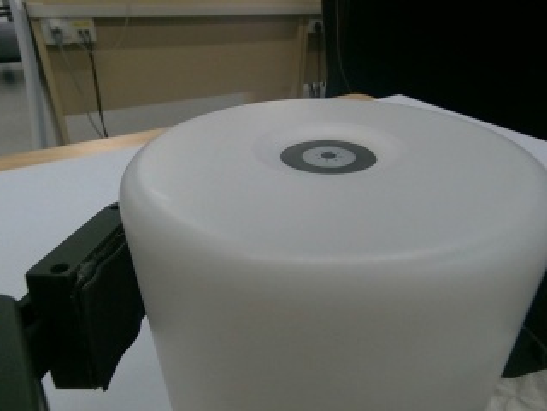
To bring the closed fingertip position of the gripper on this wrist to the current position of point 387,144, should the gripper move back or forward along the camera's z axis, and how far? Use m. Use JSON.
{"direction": "back", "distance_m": 0.038}

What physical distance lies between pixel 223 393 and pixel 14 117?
2.976m

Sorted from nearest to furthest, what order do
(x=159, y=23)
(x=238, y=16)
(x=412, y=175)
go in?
(x=412, y=175) < (x=159, y=23) < (x=238, y=16)

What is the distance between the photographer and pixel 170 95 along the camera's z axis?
5.460 ft

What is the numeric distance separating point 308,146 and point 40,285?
0.187 feet

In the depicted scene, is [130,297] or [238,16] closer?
[130,297]

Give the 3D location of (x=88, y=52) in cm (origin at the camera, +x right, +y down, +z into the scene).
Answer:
(-70.6, -58.3, 141.2)

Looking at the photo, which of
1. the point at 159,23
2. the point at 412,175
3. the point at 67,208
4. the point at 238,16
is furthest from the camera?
the point at 238,16

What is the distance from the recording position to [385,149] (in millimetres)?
73

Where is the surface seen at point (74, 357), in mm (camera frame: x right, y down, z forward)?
(-39, 30, 73)

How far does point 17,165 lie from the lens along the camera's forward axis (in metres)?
0.394

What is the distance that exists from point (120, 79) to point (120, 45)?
132mm

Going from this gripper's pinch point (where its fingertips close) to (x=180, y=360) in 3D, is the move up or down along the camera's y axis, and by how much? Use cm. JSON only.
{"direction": "down", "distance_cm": 2.1}

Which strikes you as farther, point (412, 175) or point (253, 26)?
point (253, 26)

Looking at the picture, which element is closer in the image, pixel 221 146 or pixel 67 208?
pixel 221 146

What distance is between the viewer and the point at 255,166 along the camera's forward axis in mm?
68

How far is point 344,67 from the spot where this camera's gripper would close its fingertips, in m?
1.554

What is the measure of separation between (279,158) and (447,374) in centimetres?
4.6

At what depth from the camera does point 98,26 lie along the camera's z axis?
1396 millimetres

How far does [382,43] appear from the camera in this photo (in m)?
1.325

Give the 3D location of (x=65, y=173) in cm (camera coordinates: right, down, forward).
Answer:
(-19.8, -3.0, 35.6)

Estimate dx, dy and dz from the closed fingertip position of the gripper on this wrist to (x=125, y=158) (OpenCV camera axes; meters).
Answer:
(-0.167, -0.056, 0.277)

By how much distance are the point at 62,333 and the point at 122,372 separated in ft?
0.444

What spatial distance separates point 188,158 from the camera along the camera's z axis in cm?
7.2

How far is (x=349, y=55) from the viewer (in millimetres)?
1484

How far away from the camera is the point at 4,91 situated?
2.898m

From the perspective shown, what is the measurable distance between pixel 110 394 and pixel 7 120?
2.800 meters
